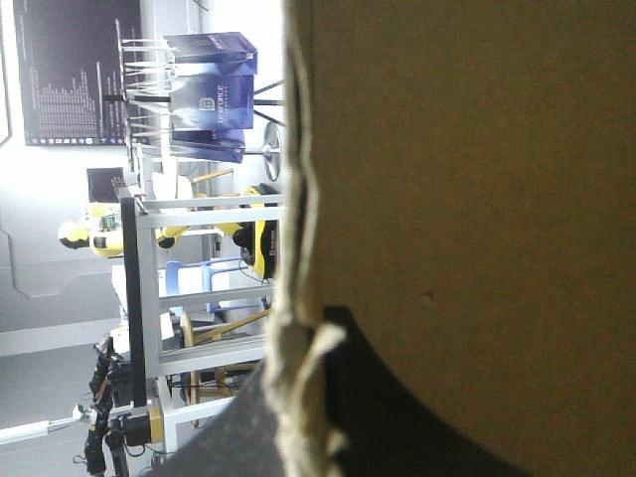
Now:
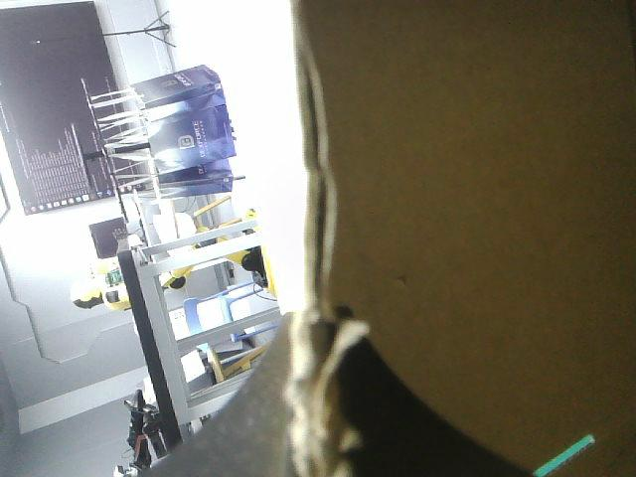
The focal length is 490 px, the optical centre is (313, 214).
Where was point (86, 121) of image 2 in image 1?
[110, 64]
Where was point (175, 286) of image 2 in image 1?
[163, 245]
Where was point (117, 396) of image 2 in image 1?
[84, 341]
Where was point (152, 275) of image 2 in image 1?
[150, 227]
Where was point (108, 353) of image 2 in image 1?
[82, 298]
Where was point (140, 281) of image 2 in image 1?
[137, 230]
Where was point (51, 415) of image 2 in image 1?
[14, 347]
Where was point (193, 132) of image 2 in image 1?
[215, 96]
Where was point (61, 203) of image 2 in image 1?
[63, 141]
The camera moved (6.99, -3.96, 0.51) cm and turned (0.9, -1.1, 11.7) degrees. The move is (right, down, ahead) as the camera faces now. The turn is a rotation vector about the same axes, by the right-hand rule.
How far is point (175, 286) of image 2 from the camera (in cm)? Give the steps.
In image 1: (163, 245)
Lens distortion: small
With the camera's turn undone = (163, 245) rotated by (-0.9, 1.1, -11.7) degrees = (183, 281)
Disparity in x = 183 - 175 = 8 px, too small to triangulate
Depth ~ 562.1 cm
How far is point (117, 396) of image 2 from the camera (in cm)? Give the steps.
In image 1: (84, 341)
Lens distortion: small
With the camera's turn undone = (84, 341) rotated by (-0.9, 1.1, -11.7) degrees = (125, 391)
Disparity in x = 125 - 117 = 8 px, too small to triangulate
Depth ~ 542.8 cm
